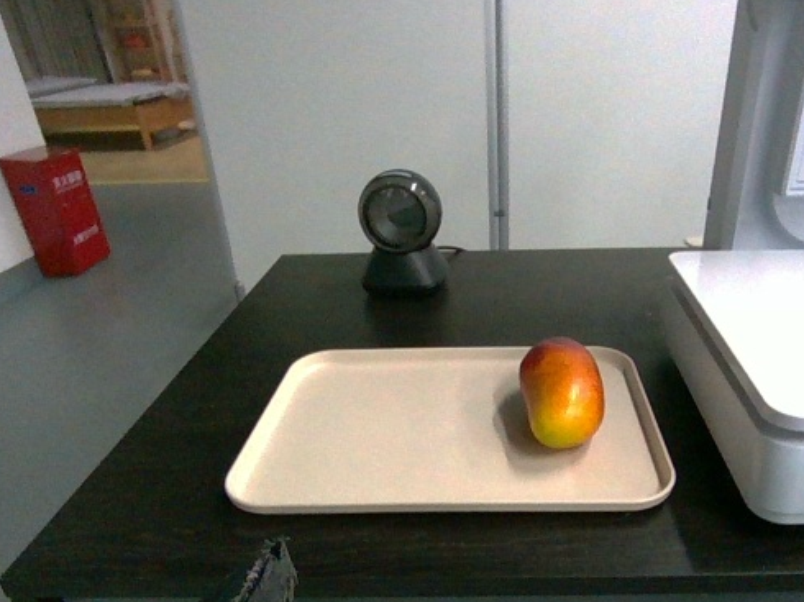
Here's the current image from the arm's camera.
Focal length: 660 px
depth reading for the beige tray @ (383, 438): 49.9cm
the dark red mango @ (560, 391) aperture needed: 5.7cm
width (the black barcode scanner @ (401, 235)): 8.0cm
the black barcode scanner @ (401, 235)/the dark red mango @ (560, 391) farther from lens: The black barcode scanner
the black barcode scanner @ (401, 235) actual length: 13.3cm
